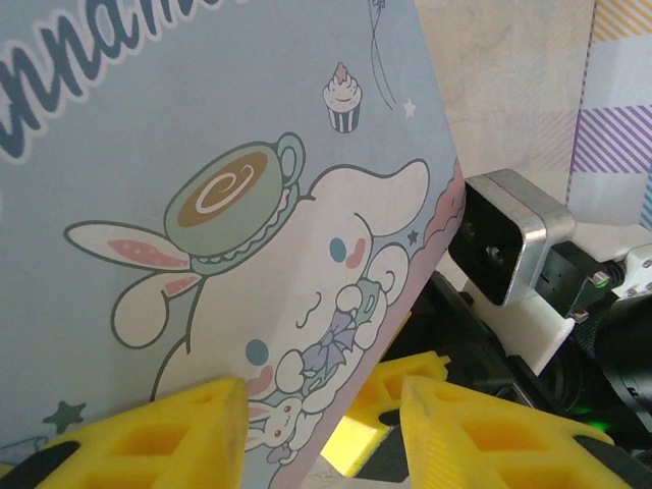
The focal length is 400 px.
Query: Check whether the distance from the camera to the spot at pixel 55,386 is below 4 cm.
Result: no
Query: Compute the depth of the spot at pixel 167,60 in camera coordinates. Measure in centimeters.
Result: 7.0 cm
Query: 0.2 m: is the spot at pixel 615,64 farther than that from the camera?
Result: yes
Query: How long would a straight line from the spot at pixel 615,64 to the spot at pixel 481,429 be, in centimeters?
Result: 65.8 cm
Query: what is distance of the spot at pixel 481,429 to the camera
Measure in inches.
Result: 2.8 in
